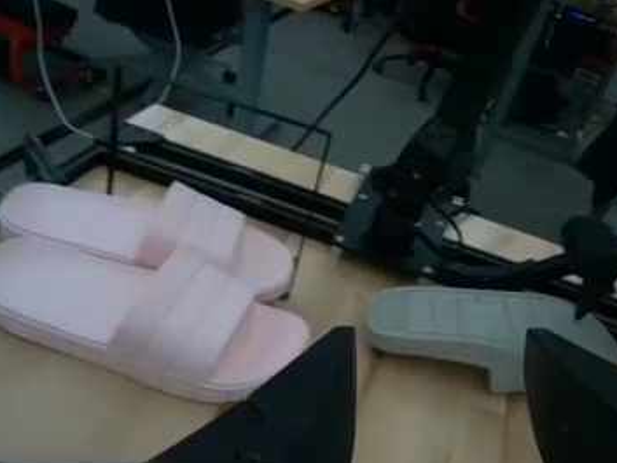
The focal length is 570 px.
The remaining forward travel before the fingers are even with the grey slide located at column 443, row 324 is 0.402 m.
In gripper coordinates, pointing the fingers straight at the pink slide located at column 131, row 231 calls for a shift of 0.235 m left and 0.086 m down.
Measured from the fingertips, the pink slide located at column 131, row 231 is 0.447 m away.
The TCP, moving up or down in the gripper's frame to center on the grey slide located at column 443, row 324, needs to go 0.190 m down.
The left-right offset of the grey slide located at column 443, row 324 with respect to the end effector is 0.040 m right.
